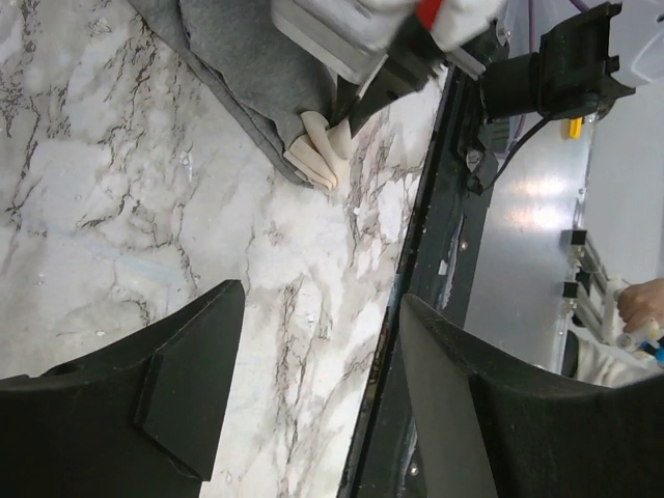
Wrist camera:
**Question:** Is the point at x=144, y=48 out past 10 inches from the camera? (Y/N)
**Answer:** N

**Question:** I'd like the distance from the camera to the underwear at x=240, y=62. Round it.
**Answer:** Somewhere near 9 inches.

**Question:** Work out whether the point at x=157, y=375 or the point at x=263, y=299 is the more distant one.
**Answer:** The point at x=263, y=299 is more distant.

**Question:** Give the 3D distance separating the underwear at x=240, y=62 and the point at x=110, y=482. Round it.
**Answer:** Best guess: 9 inches.

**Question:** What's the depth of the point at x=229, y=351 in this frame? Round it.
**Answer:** Somewhere near 5 inches.

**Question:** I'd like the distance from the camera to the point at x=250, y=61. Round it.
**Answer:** The camera is 9 inches from the point at x=250, y=61.

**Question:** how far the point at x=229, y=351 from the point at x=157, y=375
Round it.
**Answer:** I get 2 inches.

